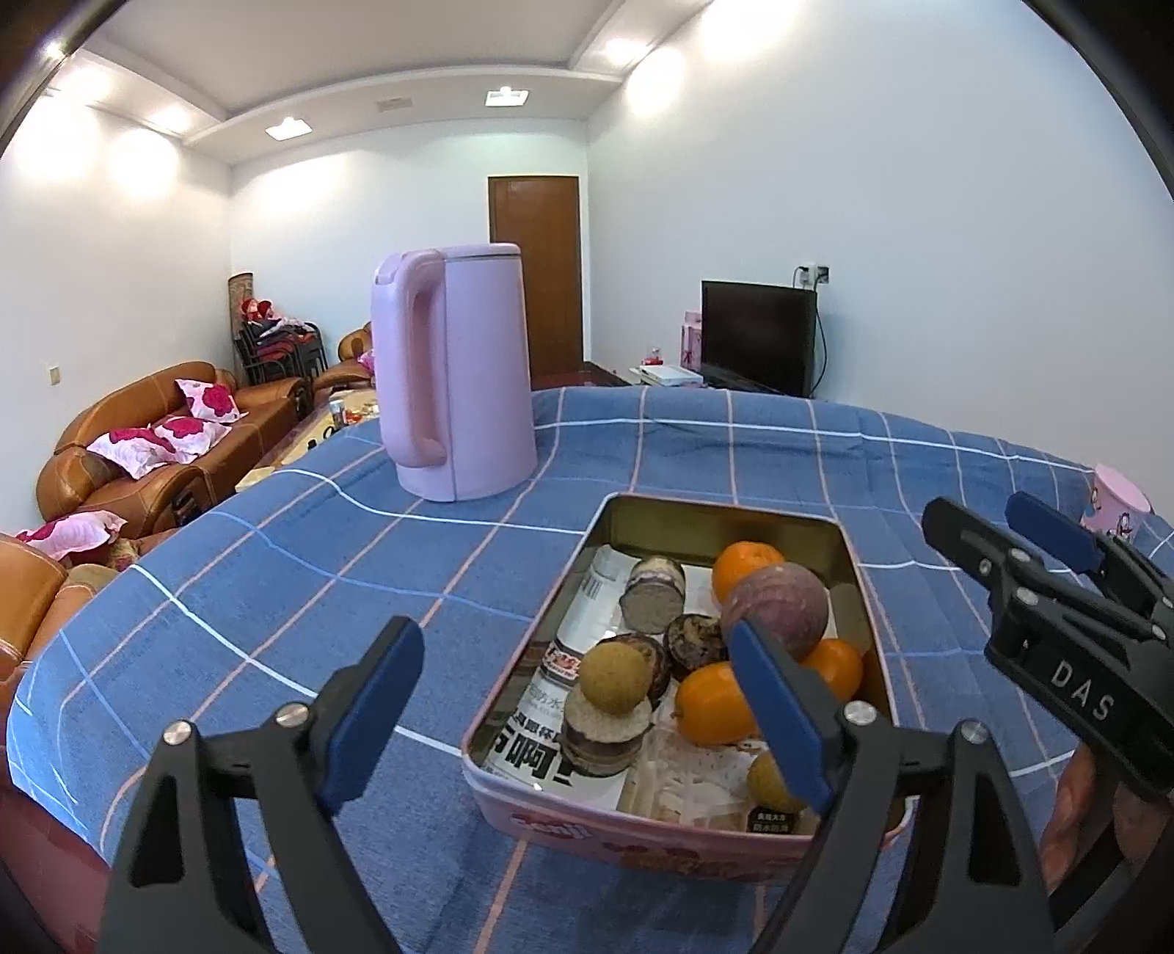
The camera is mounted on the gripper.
Prompt: Should I tell someone to clear more table space for the kettle than for the small round fruit at <613, 674>?
Response: yes

Prompt: Which would hide a larger part of the camera image when carried close to the lens, the small round fruit at <613, 674> or the kettle?
Response: the kettle

Prompt: Printing this photo line by line beginning at the top, would the kettle start printing earlier than the small round fruit at <613, 674>?
Response: yes

Prompt: Stretching a string straight from the camera to each, which of the kettle or the small round fruit at <613, 674> needs less string?
Response: the small round fruit

Prompt: Cropping away the lower part of the picture bit by bit, which of the kettle or the small round fruit at <613, 674> is the last to remain?
Response: the kettle

